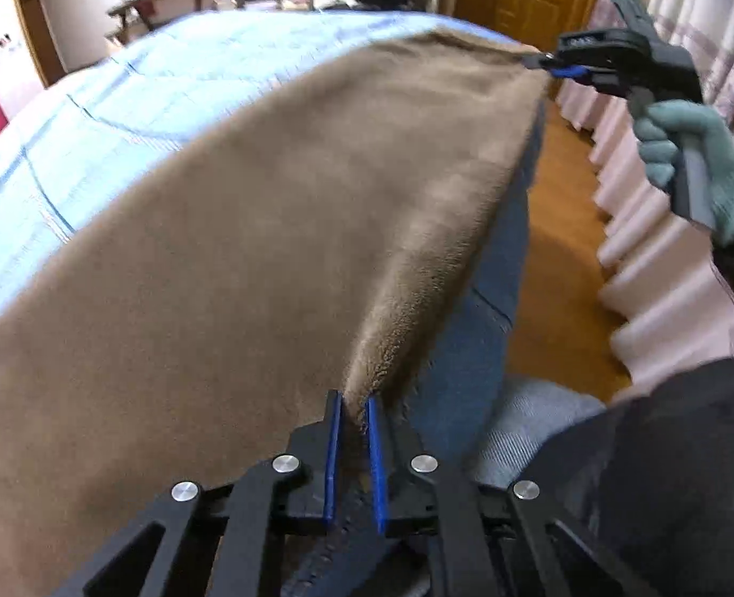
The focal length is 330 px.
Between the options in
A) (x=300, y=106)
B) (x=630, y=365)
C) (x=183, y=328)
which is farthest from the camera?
(x=630, y=365)

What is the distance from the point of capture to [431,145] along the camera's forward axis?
0.20 metres

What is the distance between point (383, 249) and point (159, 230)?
12.5 centimetres

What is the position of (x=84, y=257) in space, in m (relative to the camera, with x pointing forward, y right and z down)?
(0.148, -0.175, -0.029)

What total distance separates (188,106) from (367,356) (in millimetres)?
333

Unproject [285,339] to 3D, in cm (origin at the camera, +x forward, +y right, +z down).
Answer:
(13.7, -3.5, 1.7)

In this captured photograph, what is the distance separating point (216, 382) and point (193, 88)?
0.37 m

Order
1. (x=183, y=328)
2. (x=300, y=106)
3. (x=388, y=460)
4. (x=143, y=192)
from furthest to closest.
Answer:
(x=300, y=106), (x=143, y=192), (x=183, y=328), (x=388, y=460)

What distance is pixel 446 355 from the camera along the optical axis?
5.95 inches

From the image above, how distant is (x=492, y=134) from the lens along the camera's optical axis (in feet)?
0.66

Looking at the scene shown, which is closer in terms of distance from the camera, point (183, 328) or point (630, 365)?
point (183, 328)

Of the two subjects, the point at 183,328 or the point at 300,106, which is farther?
the point at 300,106

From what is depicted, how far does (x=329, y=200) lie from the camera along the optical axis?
17.1cm

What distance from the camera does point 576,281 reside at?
84.2cm

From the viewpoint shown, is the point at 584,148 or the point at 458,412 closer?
the point at 458,412

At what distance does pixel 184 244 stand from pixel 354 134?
0.414ft

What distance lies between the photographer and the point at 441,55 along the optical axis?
272 millimetres

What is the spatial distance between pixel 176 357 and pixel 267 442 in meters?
0.06

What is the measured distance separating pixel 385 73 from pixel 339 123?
96mm

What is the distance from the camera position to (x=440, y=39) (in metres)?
0.28

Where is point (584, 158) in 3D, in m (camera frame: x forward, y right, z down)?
(1.234, 1.054, -0.688)

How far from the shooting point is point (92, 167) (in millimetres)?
233

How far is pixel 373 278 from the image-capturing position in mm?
151
